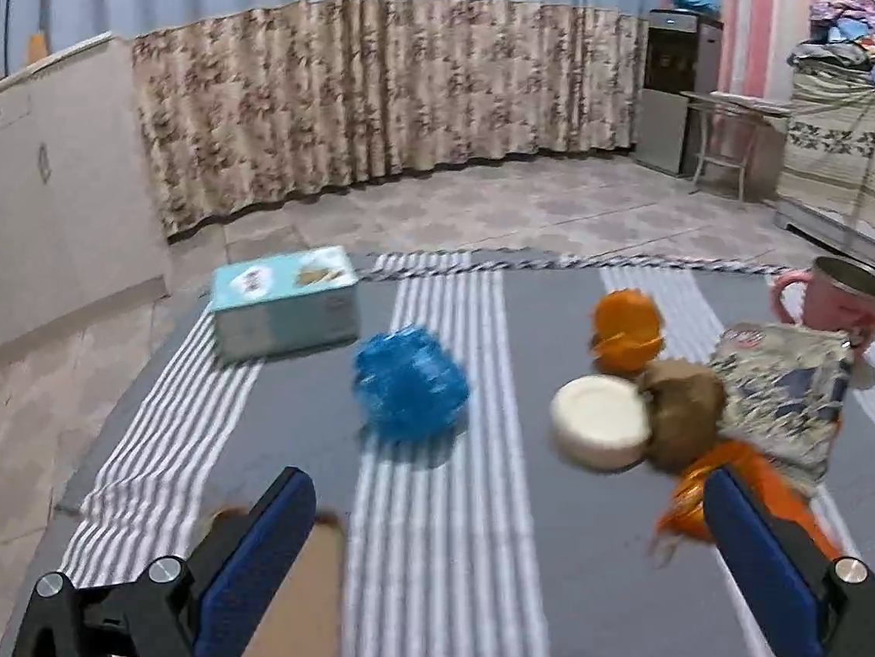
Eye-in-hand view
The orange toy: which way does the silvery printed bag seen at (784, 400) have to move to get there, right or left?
Left
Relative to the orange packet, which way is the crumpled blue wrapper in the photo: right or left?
Left
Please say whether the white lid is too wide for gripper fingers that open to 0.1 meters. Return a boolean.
False
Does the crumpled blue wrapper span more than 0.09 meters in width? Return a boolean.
False
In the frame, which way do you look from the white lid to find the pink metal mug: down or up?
Up
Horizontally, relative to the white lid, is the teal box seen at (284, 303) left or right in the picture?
Left
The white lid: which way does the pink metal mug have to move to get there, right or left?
Left
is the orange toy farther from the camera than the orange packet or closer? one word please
Farther
